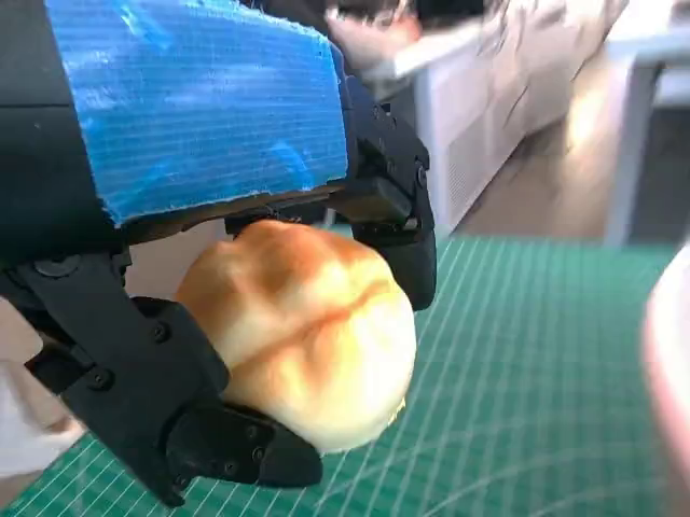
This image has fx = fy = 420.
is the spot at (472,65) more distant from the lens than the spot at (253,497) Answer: yes
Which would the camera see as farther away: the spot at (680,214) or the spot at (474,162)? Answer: the spot at (474,162)
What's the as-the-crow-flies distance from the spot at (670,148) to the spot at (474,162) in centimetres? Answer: 88.8 centimeters
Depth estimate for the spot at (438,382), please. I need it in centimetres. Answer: 21.8 centimeters
